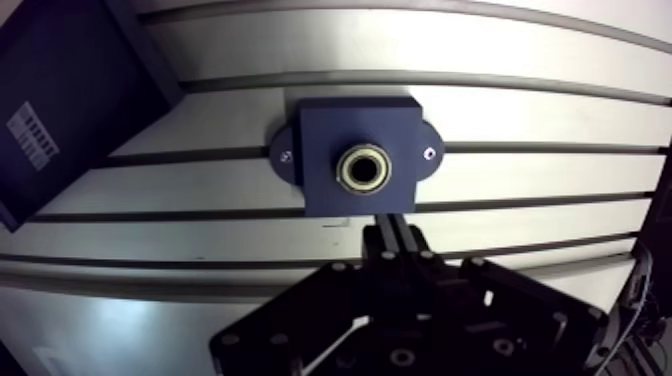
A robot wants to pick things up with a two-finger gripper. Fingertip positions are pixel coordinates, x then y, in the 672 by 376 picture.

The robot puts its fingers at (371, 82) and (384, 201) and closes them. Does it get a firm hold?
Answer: Yes

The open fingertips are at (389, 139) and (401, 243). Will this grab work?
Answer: No

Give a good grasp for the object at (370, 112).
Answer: [[291, 208], [301, 87]]

